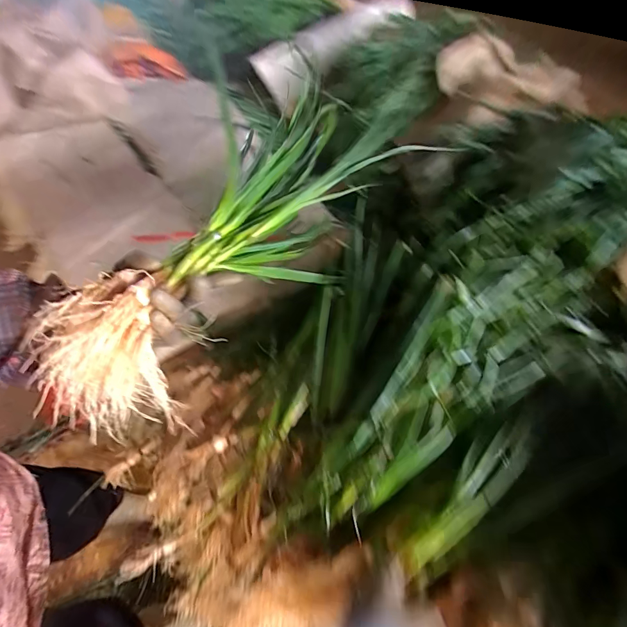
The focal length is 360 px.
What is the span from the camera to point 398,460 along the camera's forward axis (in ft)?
1.454

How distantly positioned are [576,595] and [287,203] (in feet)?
1.851

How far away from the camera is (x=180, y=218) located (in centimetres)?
79.3

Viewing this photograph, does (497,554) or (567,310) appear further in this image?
(567,310)

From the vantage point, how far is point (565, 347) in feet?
1.762

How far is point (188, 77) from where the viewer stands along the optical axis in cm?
106.4

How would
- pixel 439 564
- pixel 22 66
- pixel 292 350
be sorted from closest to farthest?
pixel 439 564 → pixel 292 350 → pixel 22 66

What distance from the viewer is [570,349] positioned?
1.760ft

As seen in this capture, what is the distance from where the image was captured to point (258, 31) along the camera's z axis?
99.0 centimetres

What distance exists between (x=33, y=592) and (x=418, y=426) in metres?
0.605

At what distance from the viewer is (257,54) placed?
100.0 centimetres

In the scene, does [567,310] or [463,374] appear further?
[567,310]

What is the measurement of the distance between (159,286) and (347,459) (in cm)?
29.3

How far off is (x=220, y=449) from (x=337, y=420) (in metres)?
0.170

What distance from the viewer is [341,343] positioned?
541mm

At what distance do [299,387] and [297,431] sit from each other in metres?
0.059

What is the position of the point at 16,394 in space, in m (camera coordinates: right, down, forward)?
(-0.913, 0.249, 1.111)

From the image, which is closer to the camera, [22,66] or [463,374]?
[463,374]

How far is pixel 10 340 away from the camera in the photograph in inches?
13.84

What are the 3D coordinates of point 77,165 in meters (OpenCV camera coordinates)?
(-0.517, -0.325, 0.793)

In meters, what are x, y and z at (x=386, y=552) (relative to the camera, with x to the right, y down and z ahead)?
(0.083, 0.273, 0.413)

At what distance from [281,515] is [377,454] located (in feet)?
0.468

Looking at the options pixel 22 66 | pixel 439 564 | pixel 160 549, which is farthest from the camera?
pixel 22 66
